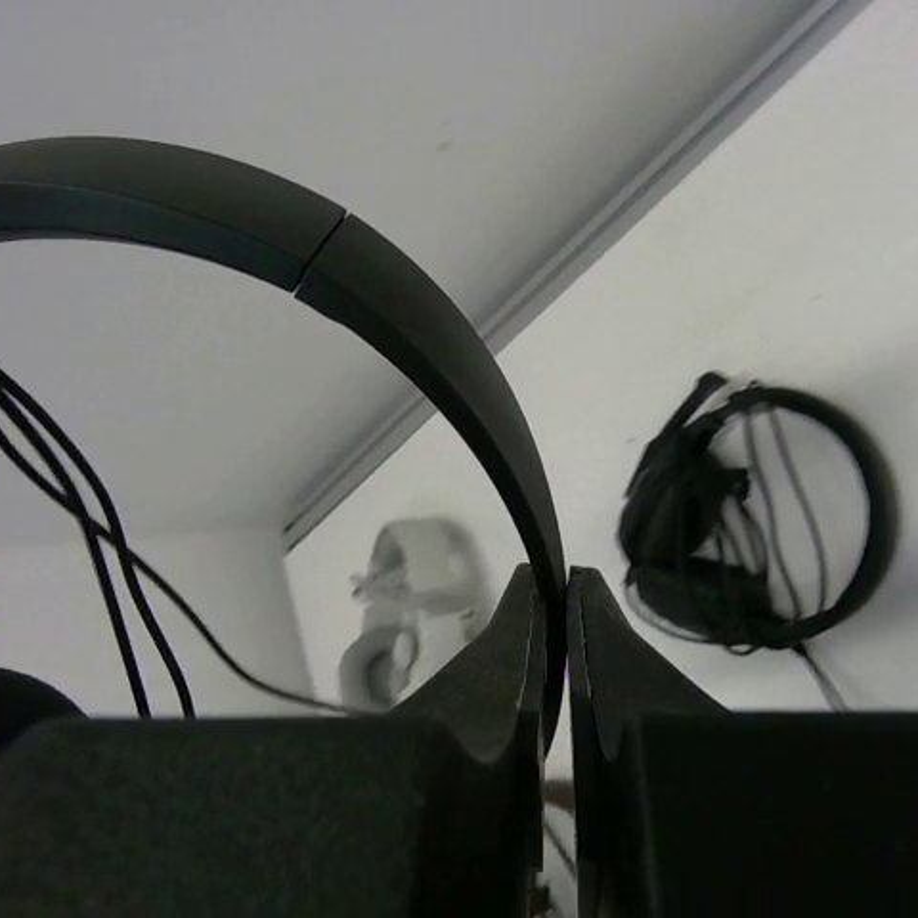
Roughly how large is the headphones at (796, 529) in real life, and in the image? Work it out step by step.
True size: about 17.2 cm
Edge pixels: (634, 475), (891, 561)
Apparent size = sqrt((891 - 634)^2 + (561 - 475)^2) = 271 px
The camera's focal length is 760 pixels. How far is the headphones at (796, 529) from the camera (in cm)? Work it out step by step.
Distance = focal length * true size / apparent size = 760 * 17.2 / 271 = 48.2 cm
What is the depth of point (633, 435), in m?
0.60
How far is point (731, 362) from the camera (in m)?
0.54
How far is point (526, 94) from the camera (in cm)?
51.9
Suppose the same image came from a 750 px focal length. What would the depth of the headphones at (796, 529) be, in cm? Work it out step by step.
Distance = focal length * true size / apparent size = 750 * 17.2 / 271 = 47.6 cm
